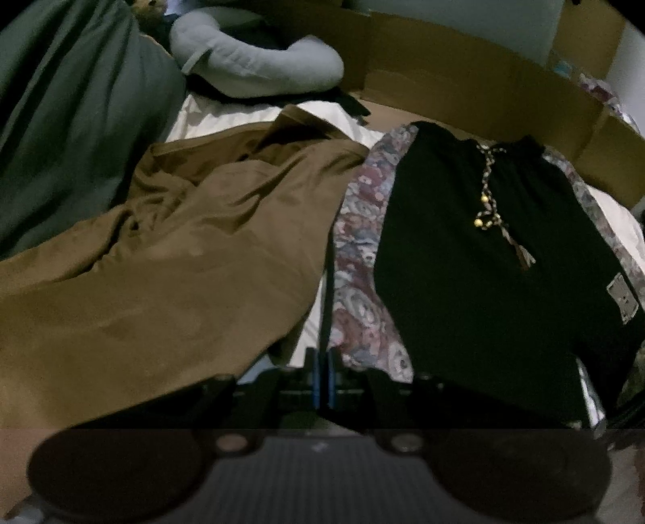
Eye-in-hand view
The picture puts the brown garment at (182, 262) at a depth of 9.8 in.
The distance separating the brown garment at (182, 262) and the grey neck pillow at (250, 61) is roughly 11.5 in.
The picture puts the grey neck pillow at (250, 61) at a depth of 12.5 in.
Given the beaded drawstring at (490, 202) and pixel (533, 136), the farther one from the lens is pixel (533, 136).
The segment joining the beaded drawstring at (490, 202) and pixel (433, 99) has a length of 11.2 in.
